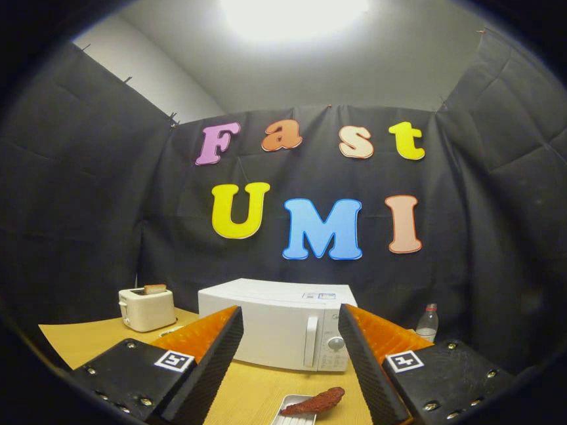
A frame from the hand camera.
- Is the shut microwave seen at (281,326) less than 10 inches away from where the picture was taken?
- No
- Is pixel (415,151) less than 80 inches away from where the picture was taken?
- Yes
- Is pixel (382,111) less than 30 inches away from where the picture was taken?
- No
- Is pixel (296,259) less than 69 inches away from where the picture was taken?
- Yes
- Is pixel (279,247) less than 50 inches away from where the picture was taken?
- Yes
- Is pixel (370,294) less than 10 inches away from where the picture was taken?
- No
